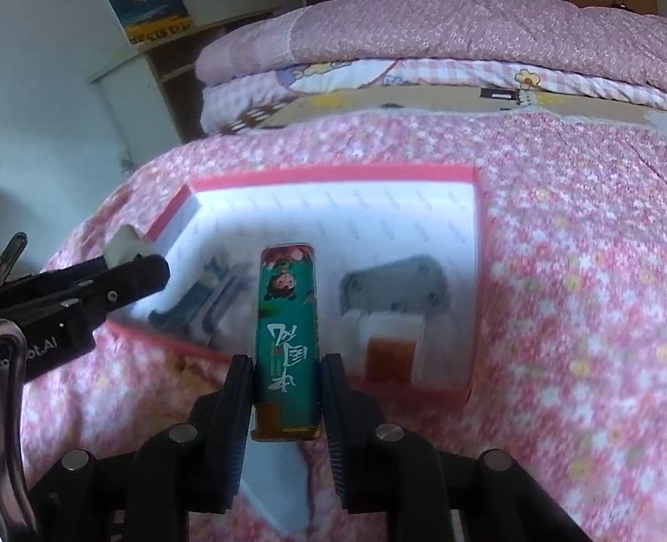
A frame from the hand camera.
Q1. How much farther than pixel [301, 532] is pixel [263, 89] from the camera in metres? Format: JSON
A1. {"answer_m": 0.583}

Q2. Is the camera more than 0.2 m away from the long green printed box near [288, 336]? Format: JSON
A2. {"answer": false}

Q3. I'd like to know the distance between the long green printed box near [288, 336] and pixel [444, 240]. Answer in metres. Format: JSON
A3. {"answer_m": 0.164}

